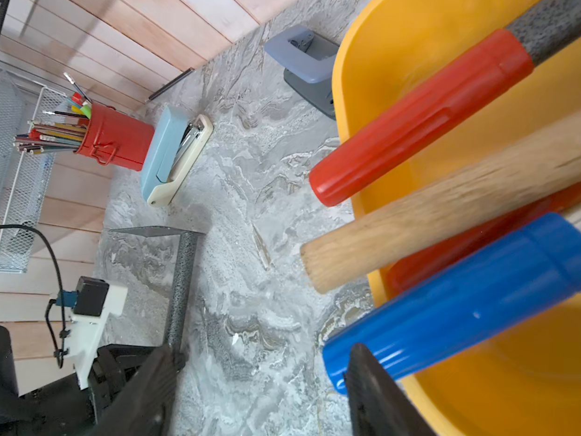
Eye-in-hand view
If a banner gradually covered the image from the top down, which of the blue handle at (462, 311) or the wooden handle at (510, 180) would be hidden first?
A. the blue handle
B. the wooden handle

B

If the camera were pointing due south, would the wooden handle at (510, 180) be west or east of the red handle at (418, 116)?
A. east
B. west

B

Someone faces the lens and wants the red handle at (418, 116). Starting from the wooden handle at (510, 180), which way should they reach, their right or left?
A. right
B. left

A

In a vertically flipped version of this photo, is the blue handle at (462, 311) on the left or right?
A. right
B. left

A

